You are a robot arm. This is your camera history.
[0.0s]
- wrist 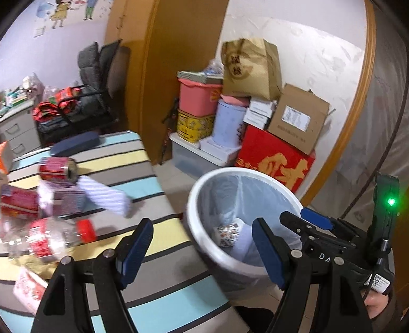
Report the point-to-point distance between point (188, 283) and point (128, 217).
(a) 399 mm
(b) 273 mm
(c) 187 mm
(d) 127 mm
(d)
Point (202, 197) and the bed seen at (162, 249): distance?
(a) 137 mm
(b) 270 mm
(a)
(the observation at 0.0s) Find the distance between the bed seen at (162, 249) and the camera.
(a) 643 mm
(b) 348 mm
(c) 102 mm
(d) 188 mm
(d)
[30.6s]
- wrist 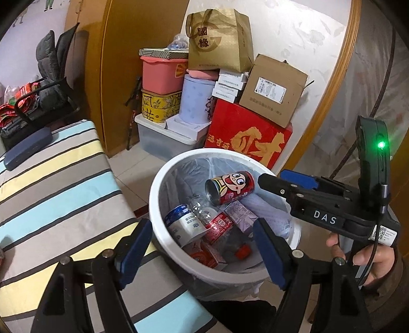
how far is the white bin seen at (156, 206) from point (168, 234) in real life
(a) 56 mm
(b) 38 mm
(b)
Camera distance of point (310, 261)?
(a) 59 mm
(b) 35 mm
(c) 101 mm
(a)
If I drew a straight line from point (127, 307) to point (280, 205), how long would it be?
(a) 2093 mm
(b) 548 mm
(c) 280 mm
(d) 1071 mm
(c)
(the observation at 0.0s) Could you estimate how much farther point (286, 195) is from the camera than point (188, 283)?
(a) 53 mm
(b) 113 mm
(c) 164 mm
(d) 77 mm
(c)
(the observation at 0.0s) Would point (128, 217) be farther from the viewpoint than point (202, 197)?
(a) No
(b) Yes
(a)
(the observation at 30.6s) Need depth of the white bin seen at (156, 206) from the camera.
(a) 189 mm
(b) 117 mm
(a)
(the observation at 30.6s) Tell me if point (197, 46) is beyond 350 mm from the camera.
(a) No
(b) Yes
(b)
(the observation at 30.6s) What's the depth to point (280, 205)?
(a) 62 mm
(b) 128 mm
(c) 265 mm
(c)
